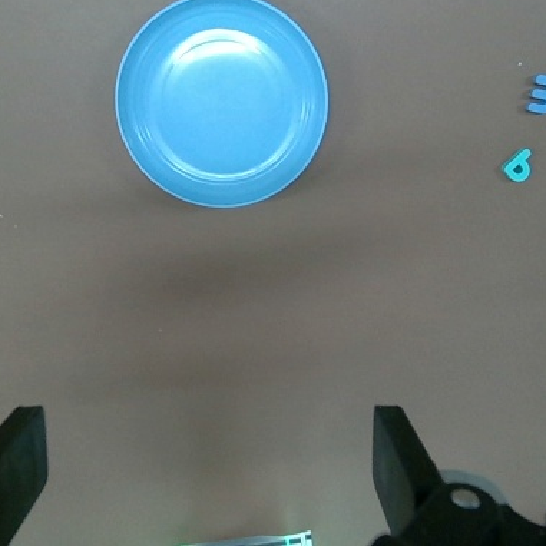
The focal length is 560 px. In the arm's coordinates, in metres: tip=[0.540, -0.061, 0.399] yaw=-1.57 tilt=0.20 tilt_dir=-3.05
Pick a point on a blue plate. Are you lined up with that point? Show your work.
Blue plate: at (221, 91)
Spot straight below the gripper: (228, 158)
Error right in the image ~ -0.005 m
Error up in the image ~ 0.065 m
Image right, in the arm's axes = (cos(yaw), sin(yaw)) = (cos(-1.57), sin(-1.57)) = (0.001, -1.000)
Image up, in the arm's axes = (-sin(yaw), cos(yaw)) = (1.000, 0.001)
Move = error right * image right + error up * image up = -0.005 * (0.001, -1.000) + 0.065 * (1.000, 0.001) = (0.065, 0.005) m
Target = tip + move = (0.540, -0.061) + (0.065, 0.005) = (0.605, -0.056) m
Length of the move = sqrt(0.065**2 + 0.005**2) = 0.065 m
Lined up (within 0.02 m)? 0.065 >= 0.02, so no
